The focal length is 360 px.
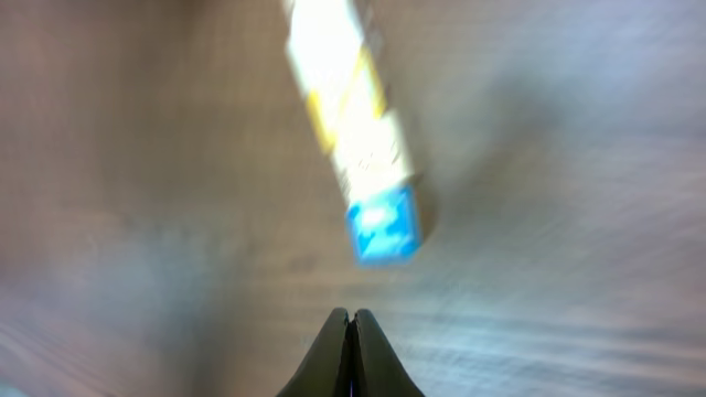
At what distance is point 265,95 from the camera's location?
0.710 feet

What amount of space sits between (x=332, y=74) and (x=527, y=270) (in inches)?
5.15

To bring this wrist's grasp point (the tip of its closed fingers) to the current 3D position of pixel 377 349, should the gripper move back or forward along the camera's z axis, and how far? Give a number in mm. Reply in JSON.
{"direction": "back", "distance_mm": 25}

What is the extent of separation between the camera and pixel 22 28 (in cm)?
30.8

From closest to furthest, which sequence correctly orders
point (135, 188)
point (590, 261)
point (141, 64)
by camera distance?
1. point (590, 261)
2. point (141, 64)
3. point (135, 188)

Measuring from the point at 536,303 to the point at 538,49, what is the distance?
0.386 ft

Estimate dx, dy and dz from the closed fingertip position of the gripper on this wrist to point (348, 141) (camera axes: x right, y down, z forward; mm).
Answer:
(-1, -60, 70)

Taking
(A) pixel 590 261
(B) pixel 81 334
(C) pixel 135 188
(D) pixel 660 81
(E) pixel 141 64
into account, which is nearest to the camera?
(D) pixel 660 81

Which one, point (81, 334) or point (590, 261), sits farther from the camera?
point (81, 334)

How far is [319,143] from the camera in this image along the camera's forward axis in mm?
206

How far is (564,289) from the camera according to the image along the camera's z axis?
166mm

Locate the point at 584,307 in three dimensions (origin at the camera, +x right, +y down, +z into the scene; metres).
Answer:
(0.108, 0.051, 0.164)

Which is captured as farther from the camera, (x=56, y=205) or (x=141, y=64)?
(x=56, y=205)

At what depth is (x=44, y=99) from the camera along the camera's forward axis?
0.313 metres

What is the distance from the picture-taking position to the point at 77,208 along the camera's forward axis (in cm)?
32.1

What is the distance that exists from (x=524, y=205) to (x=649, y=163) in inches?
1.95

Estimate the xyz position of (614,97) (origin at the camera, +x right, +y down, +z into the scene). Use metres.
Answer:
(0.109, -0.041, 0.146)

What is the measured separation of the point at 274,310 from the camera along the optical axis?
0.798ft

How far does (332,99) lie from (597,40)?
0.112 metres

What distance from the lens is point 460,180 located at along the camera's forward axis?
17.7cm

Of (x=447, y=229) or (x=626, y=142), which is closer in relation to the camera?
(x=626, y=142)

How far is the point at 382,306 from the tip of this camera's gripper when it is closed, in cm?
11.8

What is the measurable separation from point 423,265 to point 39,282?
0.414 m

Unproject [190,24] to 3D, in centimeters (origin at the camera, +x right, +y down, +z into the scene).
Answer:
(-10.4, -11.2, 23.1)

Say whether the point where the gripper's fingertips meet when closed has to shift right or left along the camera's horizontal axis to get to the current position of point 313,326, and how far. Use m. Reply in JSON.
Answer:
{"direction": "left", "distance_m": 0.023}

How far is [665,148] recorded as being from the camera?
0.465 feet

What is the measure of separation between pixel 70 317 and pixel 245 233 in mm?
263
